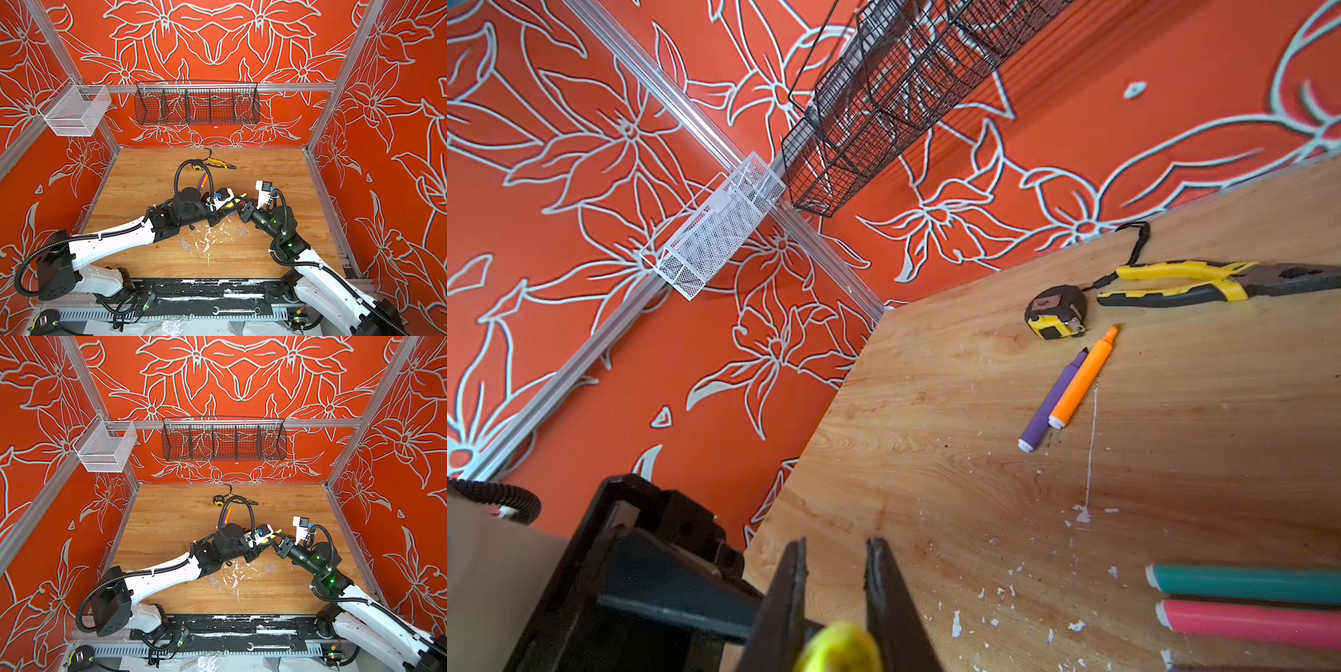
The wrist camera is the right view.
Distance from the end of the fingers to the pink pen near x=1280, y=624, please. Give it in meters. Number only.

0.270

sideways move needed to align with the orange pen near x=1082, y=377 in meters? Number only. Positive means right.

0.251

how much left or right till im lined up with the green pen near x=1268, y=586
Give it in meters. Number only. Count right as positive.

0.239

